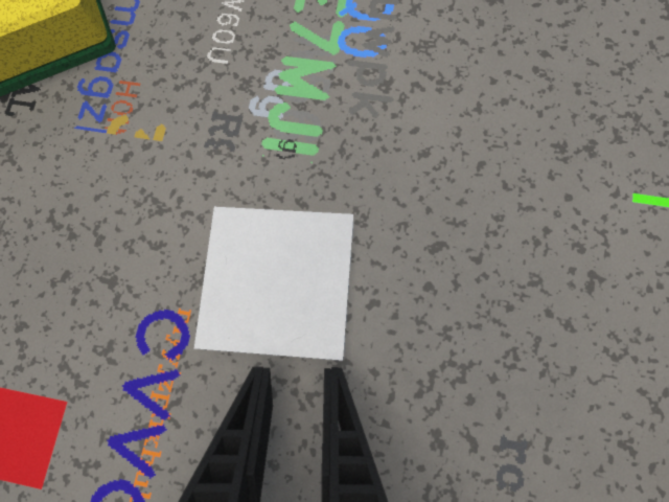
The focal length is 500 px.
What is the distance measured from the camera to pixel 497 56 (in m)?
0.19

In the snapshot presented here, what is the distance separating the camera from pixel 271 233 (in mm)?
172

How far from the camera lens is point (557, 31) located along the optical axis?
18.8 centimetres

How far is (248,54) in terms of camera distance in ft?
0.64

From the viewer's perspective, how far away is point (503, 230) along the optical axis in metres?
0.17

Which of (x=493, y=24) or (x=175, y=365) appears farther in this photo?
(x=493, y=24)

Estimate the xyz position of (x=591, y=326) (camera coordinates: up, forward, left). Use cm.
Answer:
(-2.5, 16.2, -8.3)

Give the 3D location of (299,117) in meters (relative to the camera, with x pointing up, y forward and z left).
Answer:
(0.050, 0.187, 0.013)

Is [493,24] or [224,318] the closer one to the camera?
[224,318]

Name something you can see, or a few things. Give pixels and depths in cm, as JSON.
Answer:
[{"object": "tile", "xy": [276, 283], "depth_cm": 16.8}]

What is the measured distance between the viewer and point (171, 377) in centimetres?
16.7

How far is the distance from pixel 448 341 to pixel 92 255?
12.9cm

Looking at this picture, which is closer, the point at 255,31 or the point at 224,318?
the point at 224,318

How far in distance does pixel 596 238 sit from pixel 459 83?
0.07m

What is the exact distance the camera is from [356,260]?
17.2cm

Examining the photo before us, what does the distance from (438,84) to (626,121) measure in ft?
0.22

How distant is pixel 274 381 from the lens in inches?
6.48

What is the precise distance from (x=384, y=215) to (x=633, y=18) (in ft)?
0.40
